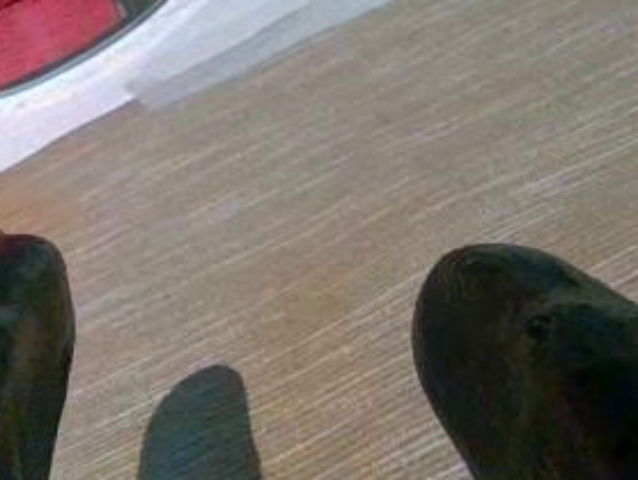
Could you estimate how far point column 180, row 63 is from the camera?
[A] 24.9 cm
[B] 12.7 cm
A
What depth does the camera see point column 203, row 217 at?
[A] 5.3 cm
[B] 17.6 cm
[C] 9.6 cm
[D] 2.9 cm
B
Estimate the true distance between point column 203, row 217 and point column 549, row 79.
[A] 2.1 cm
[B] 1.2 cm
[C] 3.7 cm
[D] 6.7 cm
D
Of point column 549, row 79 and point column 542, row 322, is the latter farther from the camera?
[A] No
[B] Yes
A
